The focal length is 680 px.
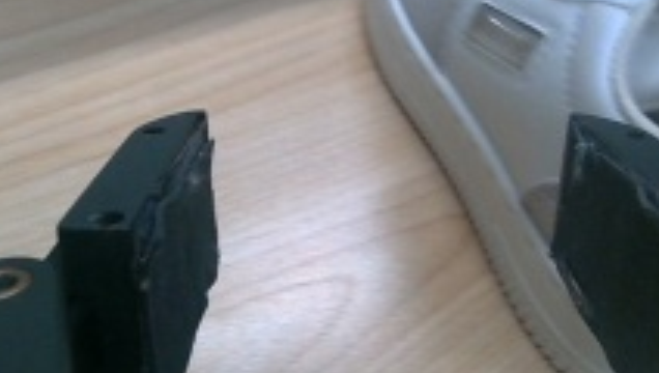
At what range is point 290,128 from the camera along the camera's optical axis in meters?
0.174

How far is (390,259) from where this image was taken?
15.7cm

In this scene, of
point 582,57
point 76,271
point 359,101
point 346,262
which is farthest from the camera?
point 359,101

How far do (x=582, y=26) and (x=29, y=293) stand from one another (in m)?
0.112

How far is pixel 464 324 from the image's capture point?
151mm

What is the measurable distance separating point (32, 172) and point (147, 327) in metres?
0.085

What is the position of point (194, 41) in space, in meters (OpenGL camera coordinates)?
(-0.037, 0.040, -0.186)

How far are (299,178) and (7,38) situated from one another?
0.268 ft

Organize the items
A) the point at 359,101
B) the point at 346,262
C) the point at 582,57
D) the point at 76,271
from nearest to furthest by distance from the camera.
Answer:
the point at 76,271
the point at 582,57
the point at 346,262
the point at 359,101

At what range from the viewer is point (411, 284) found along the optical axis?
0.154m

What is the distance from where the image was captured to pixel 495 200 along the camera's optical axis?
15.4 centimetres

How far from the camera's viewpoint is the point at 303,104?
0.181m

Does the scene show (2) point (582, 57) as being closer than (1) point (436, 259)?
Yes

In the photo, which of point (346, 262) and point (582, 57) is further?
point (346, 262)

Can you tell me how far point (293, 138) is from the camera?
0.567ft

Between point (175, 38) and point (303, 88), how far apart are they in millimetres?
37

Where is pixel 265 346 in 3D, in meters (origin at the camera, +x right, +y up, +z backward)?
(-0.013, -0.032, -0.137)

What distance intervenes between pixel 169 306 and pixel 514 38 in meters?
0.098

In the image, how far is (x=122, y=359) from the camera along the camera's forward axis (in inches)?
3.12

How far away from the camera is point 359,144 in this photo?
17.6cm

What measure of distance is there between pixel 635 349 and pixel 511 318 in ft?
0.233

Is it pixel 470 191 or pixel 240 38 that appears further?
pixel 240 38

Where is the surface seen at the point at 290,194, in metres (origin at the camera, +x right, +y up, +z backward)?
(-0.009, -0.002, -0.161)
